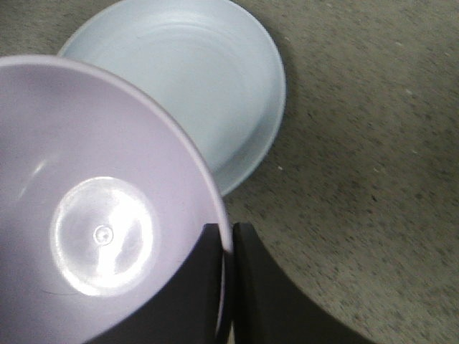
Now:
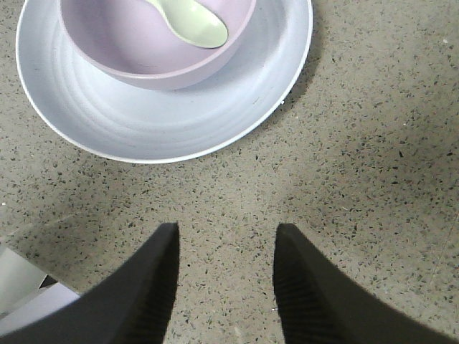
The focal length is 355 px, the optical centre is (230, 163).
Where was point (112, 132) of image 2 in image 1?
hidden
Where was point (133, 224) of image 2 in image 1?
hidden
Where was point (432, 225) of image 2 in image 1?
[406, 264]
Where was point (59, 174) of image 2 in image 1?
hidden
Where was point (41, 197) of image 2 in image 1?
hidden
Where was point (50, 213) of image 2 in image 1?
hidden
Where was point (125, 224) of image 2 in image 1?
hidden
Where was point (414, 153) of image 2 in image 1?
[386, 197]
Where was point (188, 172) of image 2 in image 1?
hidden
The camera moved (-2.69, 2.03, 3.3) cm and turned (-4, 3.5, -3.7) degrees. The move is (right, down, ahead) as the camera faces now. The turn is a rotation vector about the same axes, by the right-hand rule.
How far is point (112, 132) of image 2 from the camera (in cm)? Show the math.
Same point in image 1: hidden, so can't triangulate
Estimated depth ~ 25.7 cm
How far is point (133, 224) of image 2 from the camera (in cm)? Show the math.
Same point in image 1: hidden, so can't triangulate
Estimated depth ~ 24.7 cm
